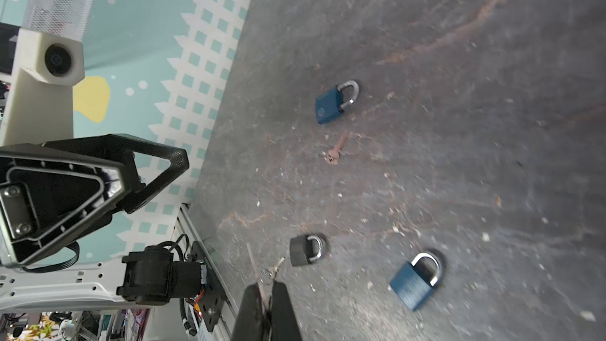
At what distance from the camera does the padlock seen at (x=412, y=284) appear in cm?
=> 20.1 centimeters or so.
